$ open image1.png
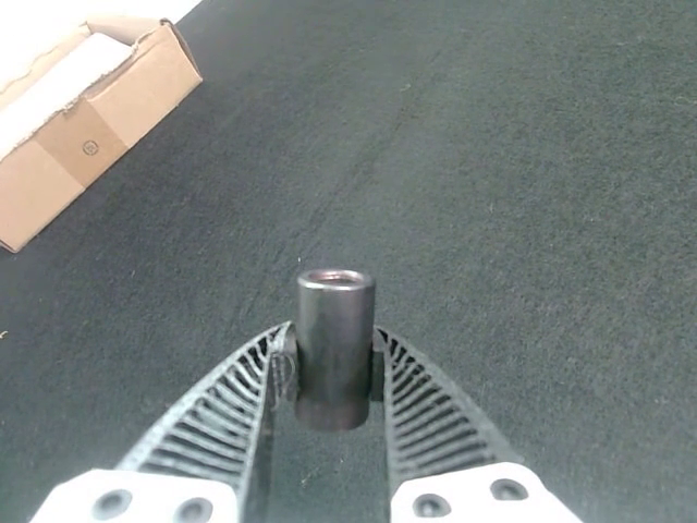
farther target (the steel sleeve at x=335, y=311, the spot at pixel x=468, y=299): spot at pixel x=468, y=299
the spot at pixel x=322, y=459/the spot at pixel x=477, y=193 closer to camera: spot at pixel x=322, y=459
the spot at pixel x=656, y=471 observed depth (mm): 152
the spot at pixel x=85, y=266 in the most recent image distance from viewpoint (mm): 304
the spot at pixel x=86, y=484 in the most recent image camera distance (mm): 74
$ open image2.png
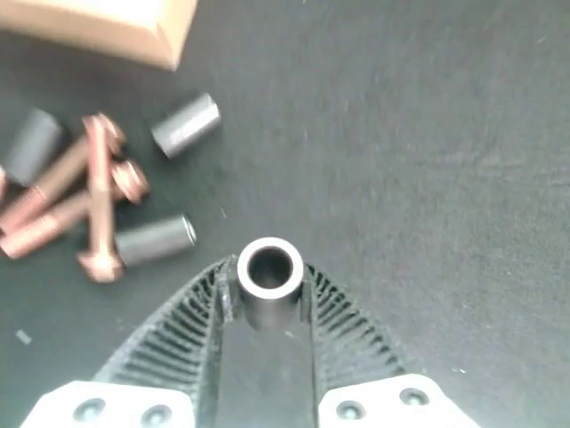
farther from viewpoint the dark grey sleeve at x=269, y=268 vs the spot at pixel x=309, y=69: spot at pixel x=309, y=69
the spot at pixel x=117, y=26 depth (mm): 195
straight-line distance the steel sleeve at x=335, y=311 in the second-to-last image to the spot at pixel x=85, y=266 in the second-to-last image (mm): 251
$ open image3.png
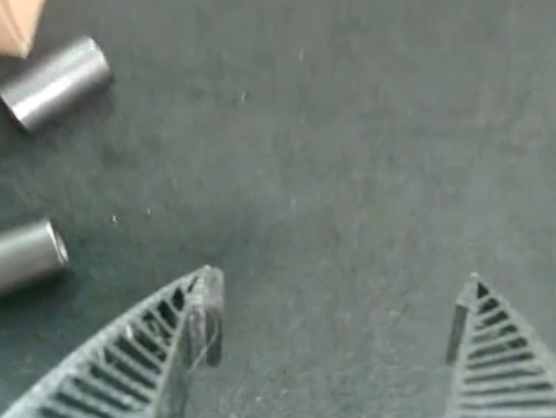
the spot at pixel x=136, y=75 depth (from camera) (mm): 213
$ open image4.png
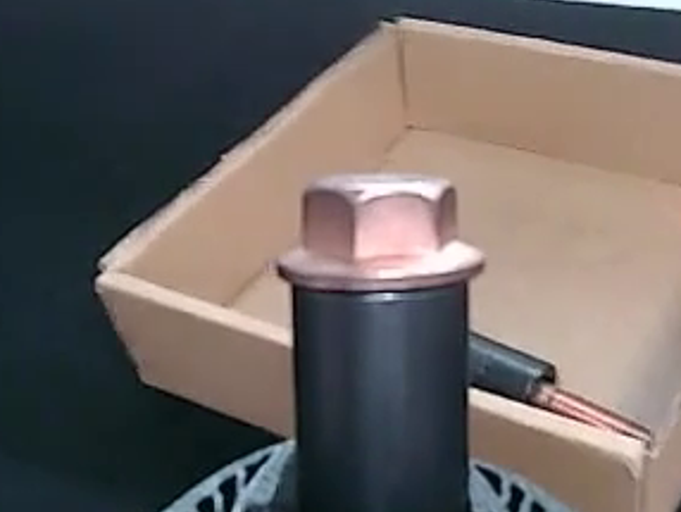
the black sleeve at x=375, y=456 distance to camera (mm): 116
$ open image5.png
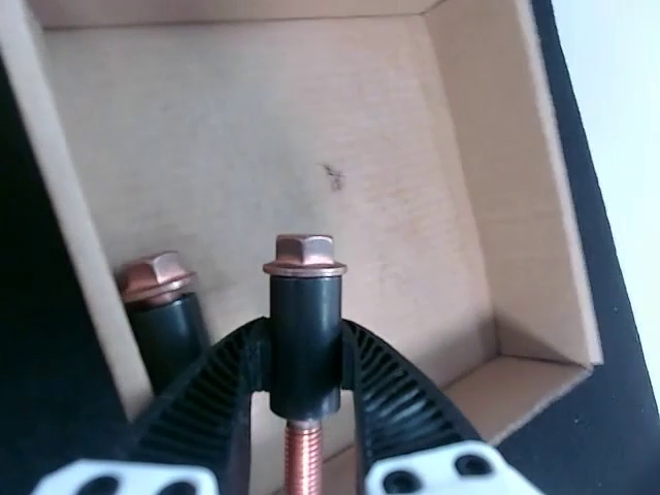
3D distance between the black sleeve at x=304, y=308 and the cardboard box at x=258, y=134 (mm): 75
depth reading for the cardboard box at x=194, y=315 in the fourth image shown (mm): 281
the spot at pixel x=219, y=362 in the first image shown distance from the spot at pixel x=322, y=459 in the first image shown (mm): 72
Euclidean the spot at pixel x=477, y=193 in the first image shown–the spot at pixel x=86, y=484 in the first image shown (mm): 200
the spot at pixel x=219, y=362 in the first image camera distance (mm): 229
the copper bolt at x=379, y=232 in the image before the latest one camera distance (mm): 114
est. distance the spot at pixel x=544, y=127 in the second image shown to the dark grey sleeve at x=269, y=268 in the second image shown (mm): 190
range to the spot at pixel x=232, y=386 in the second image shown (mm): 204
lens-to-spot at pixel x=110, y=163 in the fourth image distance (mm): 430
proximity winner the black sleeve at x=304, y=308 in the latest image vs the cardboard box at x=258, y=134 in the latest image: black sleeve
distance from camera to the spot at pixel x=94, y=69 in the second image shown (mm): 214
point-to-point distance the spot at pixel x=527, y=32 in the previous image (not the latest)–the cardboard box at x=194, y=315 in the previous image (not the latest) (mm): 286
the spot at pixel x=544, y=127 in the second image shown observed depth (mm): 227
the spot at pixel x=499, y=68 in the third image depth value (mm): 230
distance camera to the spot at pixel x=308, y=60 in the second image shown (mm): 222
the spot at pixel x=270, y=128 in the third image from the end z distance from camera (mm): 212
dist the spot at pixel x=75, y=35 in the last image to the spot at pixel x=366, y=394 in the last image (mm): 126
